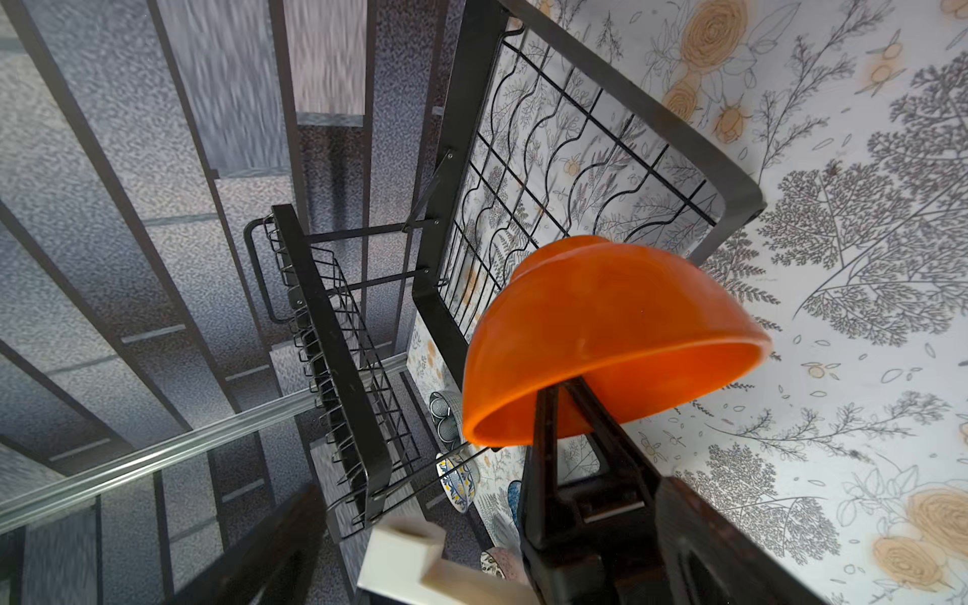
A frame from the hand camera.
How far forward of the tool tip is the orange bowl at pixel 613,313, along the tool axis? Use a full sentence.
The approach-axis offset between the TCP and the orange bowl at pixel 613,313 is 2.7 cm.
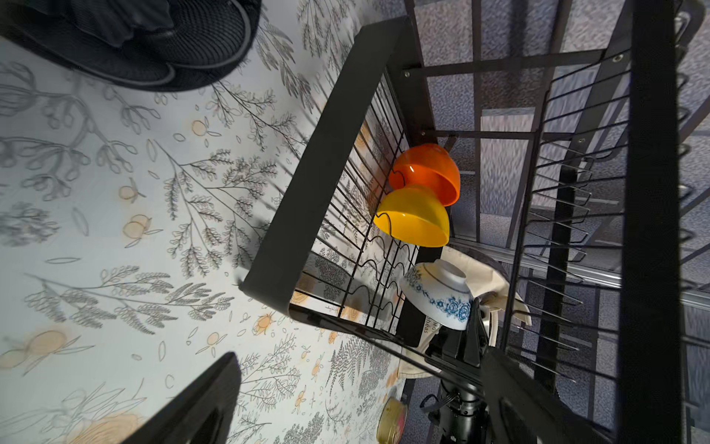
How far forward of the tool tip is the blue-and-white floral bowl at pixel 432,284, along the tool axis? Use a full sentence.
The approach-axis offset between the TCP and the blue-and-white floral bowl at pixel 432,284 is 20.1 cm.
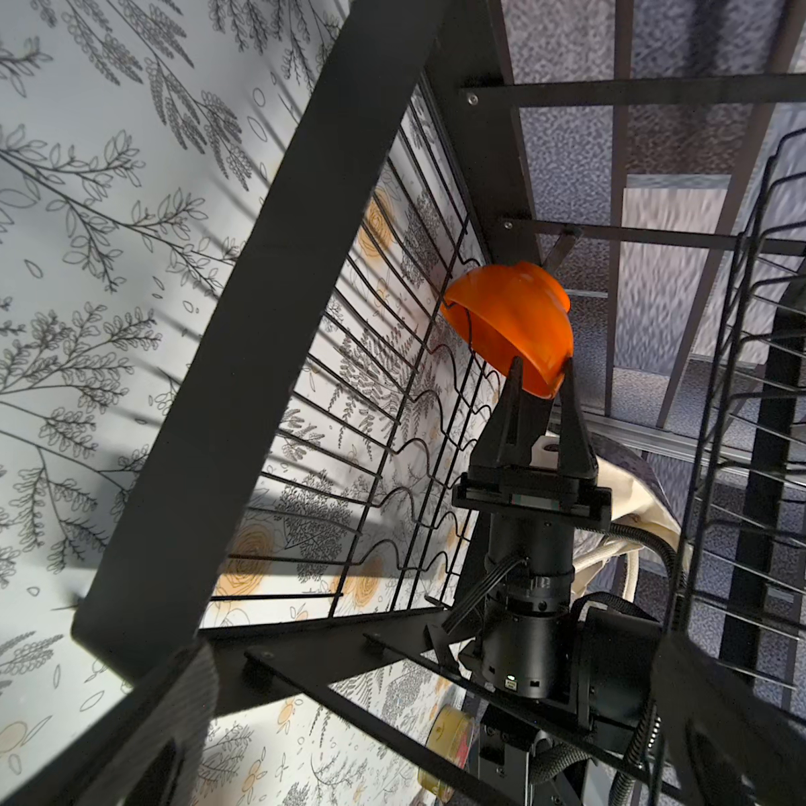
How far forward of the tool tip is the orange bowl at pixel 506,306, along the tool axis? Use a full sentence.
The approach-axis offset between the TCP and the orange bowl at pixel 506,306 is 22.2 cm.
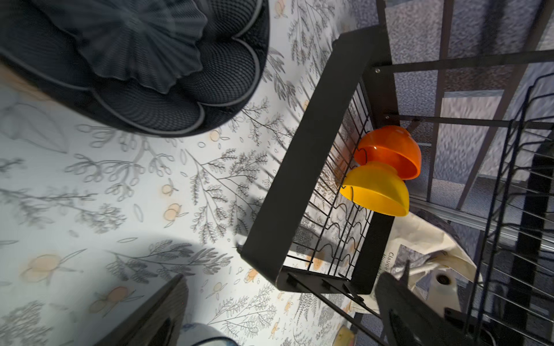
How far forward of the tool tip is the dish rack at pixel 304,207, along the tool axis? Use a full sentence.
The approach-axis offset between the TCP and the dish rack at pixel 304,207 is 7.4 cm.
